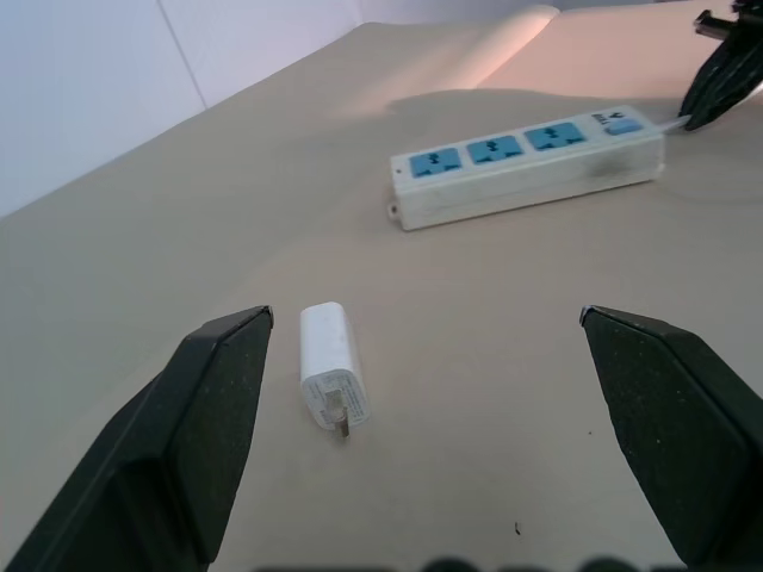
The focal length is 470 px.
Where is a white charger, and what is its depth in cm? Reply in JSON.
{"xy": [332, 380], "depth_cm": 20.8}
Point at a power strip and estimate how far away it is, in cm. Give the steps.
Location: (584, 154)
Edges: (395, 195), (663, 136)
Apparent span = sqrt((663 - 395)**2 + (195 - 136)**2) = 274 px
Actual span ~ 17.7 cm
Distance from the camera = focal length * actual span / apparent span = 470 * 17.7 / 274 = 30.4 cm
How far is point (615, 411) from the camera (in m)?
0.090
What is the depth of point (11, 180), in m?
0.544
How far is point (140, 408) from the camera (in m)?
0.063
